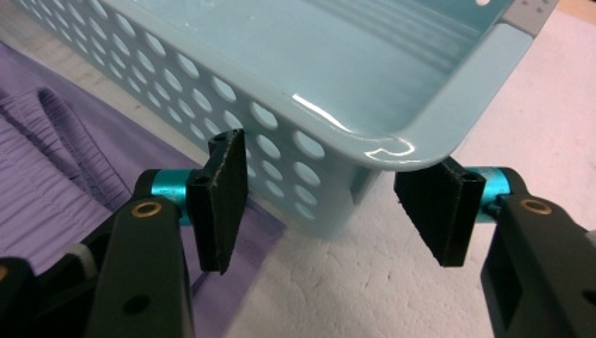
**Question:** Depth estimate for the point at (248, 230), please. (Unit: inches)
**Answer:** 5.4

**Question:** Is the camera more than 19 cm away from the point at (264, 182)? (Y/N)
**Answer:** N

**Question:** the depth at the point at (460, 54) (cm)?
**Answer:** 20.4

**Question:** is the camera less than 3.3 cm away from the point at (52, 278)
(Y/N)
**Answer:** N

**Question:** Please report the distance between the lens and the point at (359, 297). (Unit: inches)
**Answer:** 4.9

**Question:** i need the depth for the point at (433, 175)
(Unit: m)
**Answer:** 0.083

